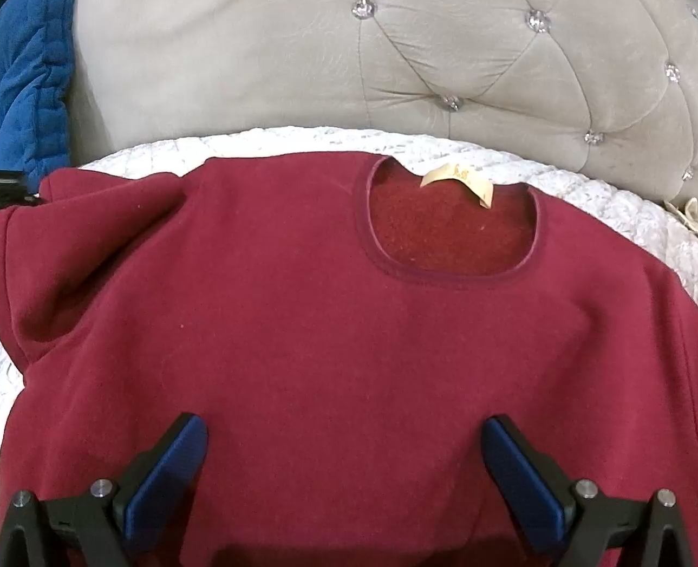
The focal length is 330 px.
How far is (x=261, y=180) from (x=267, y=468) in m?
0.152

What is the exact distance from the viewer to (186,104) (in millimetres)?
330

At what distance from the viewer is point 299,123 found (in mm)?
317

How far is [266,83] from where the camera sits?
0.295 m

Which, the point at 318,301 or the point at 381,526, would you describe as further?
the point at 318,301

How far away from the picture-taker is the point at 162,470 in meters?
0.067

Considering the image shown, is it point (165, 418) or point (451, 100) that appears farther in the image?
point (451, 100)

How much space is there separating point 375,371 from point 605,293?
0.119 metres

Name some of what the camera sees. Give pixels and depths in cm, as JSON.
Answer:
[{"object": "red sweater", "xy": [357, 342], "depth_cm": 11.1}]

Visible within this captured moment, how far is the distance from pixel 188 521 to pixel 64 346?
0.100 m

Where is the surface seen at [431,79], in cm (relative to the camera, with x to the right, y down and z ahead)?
(7.5, -18.8, 25.4)

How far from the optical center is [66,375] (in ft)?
0.324

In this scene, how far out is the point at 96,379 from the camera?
95mm

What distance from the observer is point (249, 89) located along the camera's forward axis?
303 millimetres

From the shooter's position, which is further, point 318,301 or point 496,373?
point 318,301

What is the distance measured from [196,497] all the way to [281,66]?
1.157 feet

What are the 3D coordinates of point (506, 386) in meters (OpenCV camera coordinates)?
(0.052, 0.033, 0.096)

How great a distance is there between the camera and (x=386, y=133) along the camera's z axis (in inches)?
11.32
